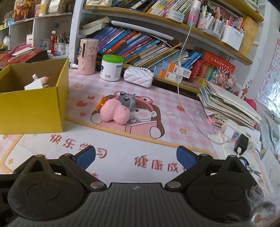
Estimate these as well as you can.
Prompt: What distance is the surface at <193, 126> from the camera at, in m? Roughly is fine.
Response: around 0.41 m

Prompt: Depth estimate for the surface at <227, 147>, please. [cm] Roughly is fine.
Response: around 35 cm

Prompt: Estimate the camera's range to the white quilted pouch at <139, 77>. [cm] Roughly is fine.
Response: around 52 cm

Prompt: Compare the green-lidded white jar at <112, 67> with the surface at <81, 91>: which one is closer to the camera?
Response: the surface at <81, 91>

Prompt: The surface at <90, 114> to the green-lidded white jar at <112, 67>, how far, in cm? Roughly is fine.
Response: around 24 cm

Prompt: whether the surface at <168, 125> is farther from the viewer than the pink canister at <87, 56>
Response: no

